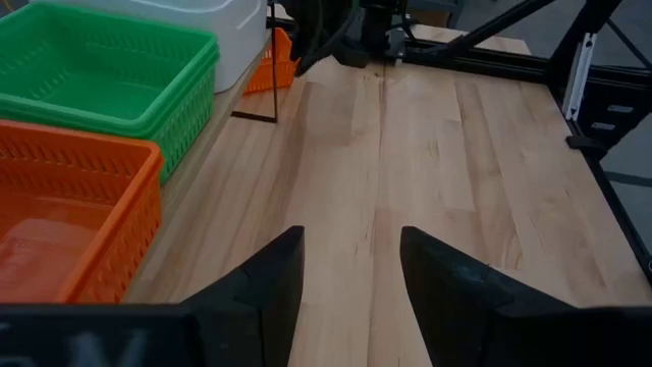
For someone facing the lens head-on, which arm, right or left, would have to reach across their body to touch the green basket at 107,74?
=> left
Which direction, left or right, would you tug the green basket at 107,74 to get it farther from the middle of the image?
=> left
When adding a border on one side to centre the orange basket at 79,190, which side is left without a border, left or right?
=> right
